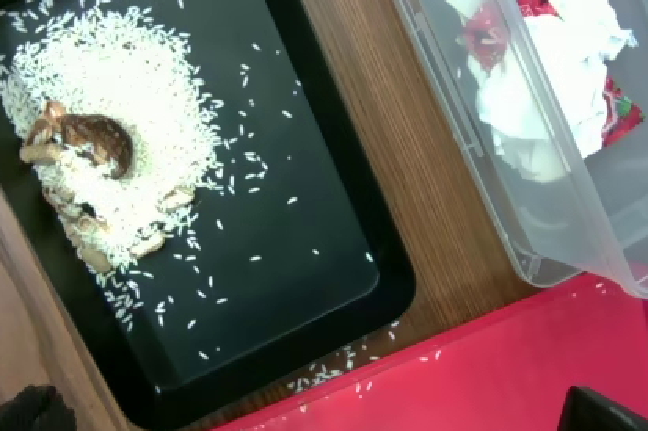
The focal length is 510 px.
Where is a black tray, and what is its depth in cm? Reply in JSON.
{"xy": [309, 301], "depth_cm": 34.0}
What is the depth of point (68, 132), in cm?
28.9
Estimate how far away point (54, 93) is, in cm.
29.8
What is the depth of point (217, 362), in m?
0.33
